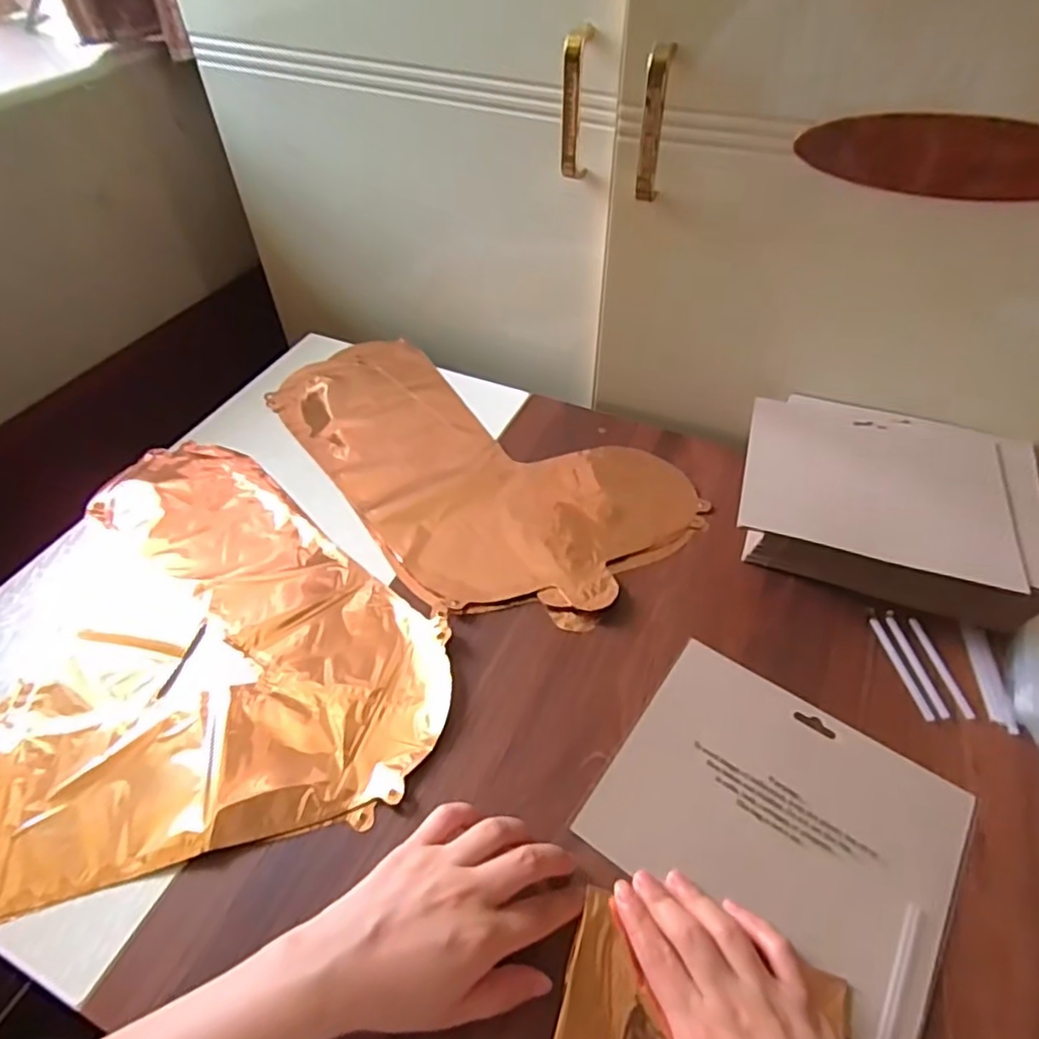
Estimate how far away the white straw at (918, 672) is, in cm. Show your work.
Edges: (886, 613), (947, 719)
Real size ≈ 8.8 cm
Size in the image = √((947 - 886)² + (719 - 613)²) = 122 px
Focal length ≈ 650 px
Distance = focal length · real size / size in the image = 650 · 8.8 / 122 = 46.9 cm
